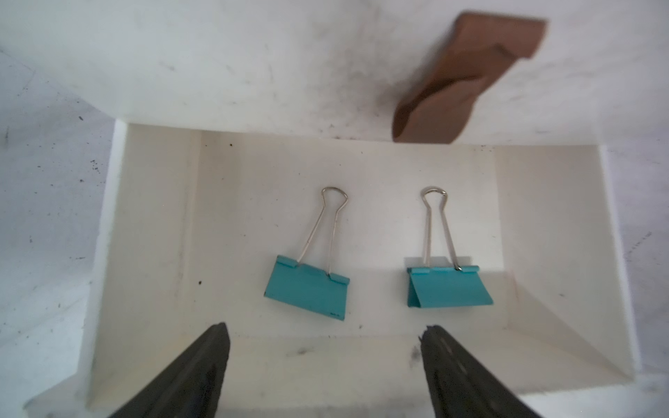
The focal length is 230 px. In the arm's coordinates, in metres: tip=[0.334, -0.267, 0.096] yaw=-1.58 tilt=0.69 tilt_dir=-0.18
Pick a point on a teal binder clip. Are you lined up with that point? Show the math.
Teal binder clip: pixel (310, 288)
Spot straight below the gripper: (317, 308)
Offset right in the picture ≈ -0.004 m
Offset up in the picture ≈ 0.011 m
Picture right, in the arm's axes = (cos(yaw), sin(yaw)) = (cos(-1.58), sin(-1.58)) = (-0.009, -1.000)
Picture up, in the arm's axes = (-sin(yaw), cos(yaw)) = (1.000, -0.009)
Move = offset right * picture right + offset up * picture up = -0.004 * (-0.009, -1.000) + 0.011 * (1.000, -0.009) = (0.011, 0.004) m
New position = tip + move = (0.334, -0.267) + (0.011, 0.004) = (0.345, -0.263) m
Length of the move = sqrt(0.011^2 + 0.004^2) = 0.012 m
Lined up (within 0.02 m)? 0.012 < 0.02, so yes
